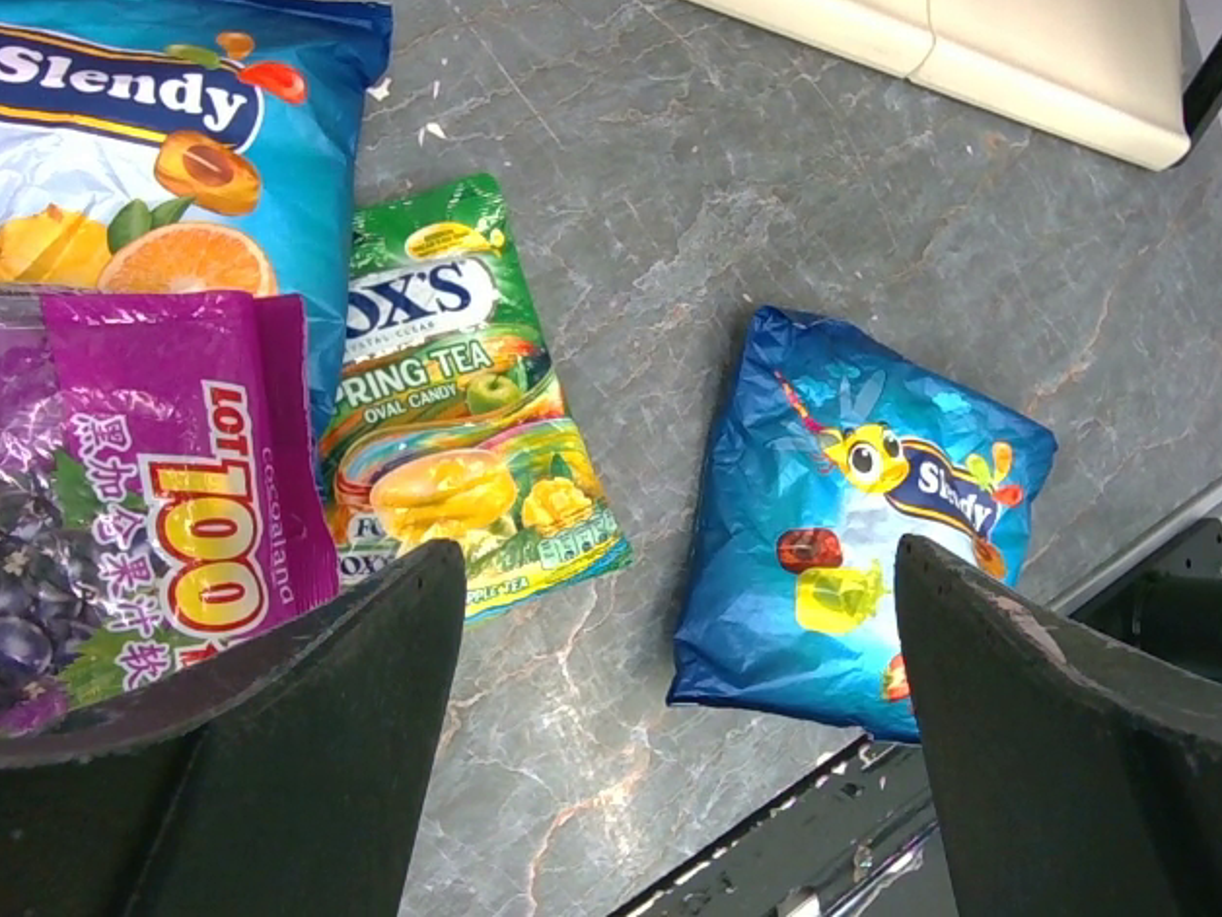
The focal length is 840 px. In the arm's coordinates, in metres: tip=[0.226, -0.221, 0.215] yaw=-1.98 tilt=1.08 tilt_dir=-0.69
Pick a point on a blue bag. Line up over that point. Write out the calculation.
Blue bag: pixel (864, 454)
Where the gripper would land: (438, 563)
Offset right in the picture: about 0.183 m
Offset up in the picture: about 0.049 m
Picture right, in the arm's axes = (cos(yaw), sin(yaw)) = (cos(-1.98), sin(-1.98)) = (-0.398, -0.917)
Picture up, in the arm's axes = (-sin(yaw), cos(yaw)) = (0.917, -0.398)
Move = offset right * picture right + offset up * picture up = 0.183 * (-0.398, -0.917) + 0.049 * (0.917, -0.398) = (-0.028, -0.187) m
Goal = tip + move = (0.226, -0.221) + (-0.028, -0.187) = (0.198, -0.408) m
Length of the move = sqrt((-0.028)^2 + (-0.187)^2) = 0.189 m
Lined up before the move (within 0.02 m)? 0.189 >= 0.02, so no
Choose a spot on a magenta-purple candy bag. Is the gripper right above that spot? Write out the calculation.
Magenta-purple candy bag: pixel (86, 522)
Where the gripper would land: (438, 563)
Offset right in the picture: about -0.101 m
Offset up in the picture: about 0.009 m
Picture right, in the arm's axes = (cos(yaw), sin(yaw)) = (cos(-1.98), sin(-1.98)) = (-0.398, -0.917)
Picture up, in the arm's axes = (-sin(yaw), cos(yaw)) = (0.917, -0.398)
Move = offset right * picture right + offset up * picture up = -0.101 * (-0.398, -0.917) + 0.009 * (0.917, -0.398) = (0.048, 0.089) m
Goal = tip + move = (0.226, -0.221) + (0.048, 0.089) = (0.274, -0.132) m
Length of the move = sqrt(0.048^2 + 0.089^2) = 0.101 m
Lined up (within 0.02 m)? 0.101 >= 0.02, so no
